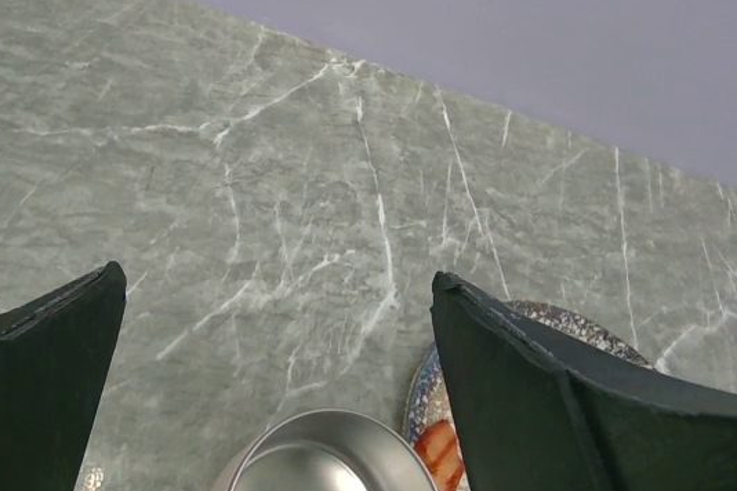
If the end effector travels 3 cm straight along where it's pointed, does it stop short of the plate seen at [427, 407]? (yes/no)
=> yes
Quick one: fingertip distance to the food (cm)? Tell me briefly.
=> It's 23.5 cm.
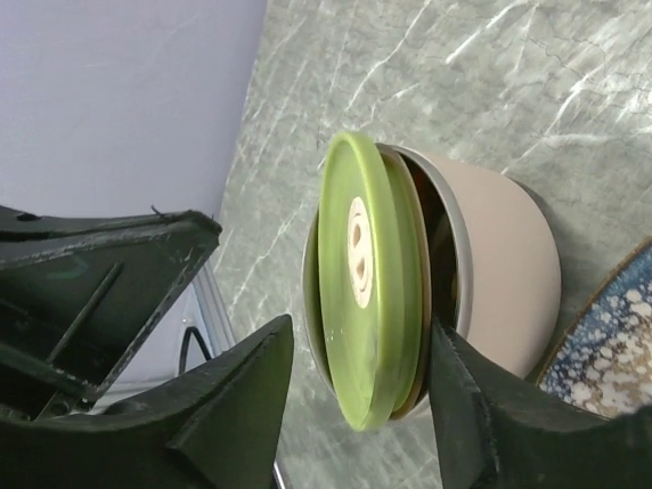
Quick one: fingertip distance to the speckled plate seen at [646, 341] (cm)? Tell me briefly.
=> It's 9.6 cm.
